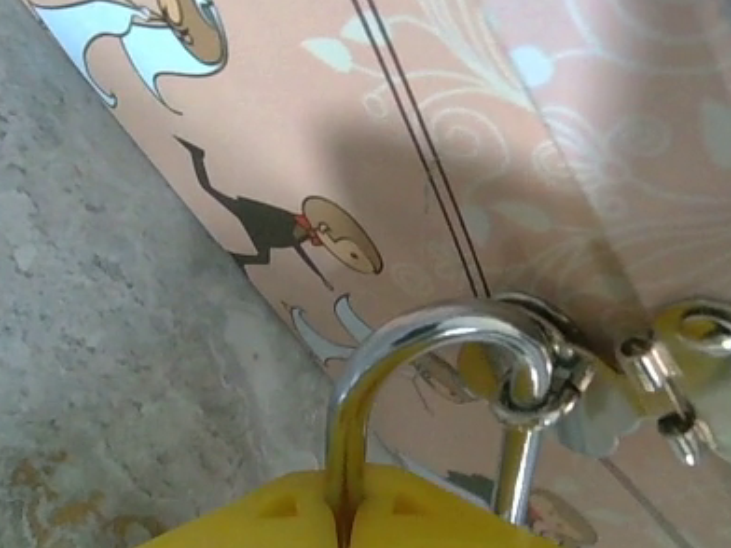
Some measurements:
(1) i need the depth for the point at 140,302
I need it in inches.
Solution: 4.3
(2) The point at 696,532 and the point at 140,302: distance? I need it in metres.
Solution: 0.085
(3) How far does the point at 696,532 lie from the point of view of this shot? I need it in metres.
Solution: 0.103
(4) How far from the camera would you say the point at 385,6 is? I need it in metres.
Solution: 0.067
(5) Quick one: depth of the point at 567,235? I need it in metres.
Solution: 0.075
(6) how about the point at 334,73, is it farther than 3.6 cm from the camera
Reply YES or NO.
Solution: YES
